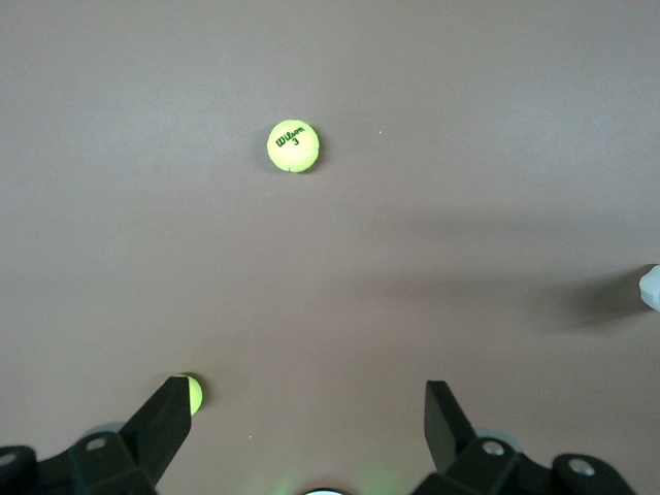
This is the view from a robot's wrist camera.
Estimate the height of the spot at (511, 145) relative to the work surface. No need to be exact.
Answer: Measured up from the work surface, the spot at (511, 145) is at 0 centimetres.
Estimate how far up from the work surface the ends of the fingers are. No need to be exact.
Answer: The tool tip's height over the work surface is 44 centimetres.
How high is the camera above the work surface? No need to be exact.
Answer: The camera is 59 centimetres above the work surface.
